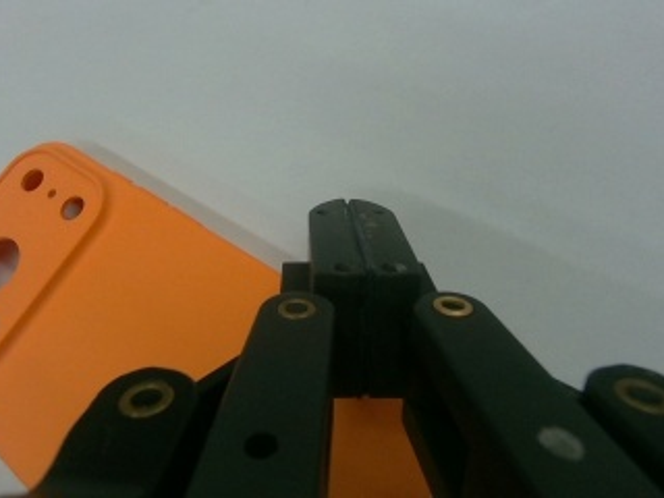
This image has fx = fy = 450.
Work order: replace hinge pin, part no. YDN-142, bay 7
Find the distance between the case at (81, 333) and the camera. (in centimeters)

11 centimeters

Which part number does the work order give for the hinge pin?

The part number given is YDN-142.

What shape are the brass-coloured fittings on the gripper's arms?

They are round, like small rings.

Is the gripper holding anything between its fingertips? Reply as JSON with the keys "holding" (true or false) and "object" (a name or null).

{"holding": false, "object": null}

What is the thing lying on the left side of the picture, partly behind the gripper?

An orange phone case

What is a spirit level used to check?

It is used to check whether a surface is perfectly horizontal or vertical.

